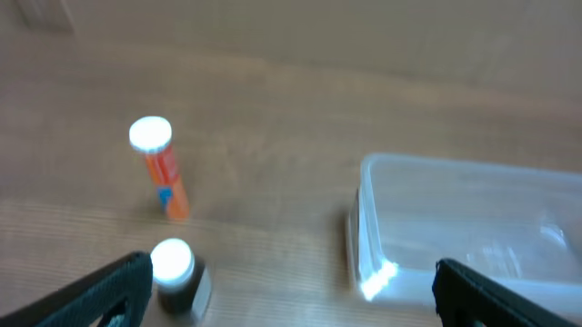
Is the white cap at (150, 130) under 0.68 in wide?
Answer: No
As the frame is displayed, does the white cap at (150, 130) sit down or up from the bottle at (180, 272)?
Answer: Up
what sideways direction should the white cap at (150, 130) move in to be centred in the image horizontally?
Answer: Right
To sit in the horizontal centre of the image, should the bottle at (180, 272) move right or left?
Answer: Right
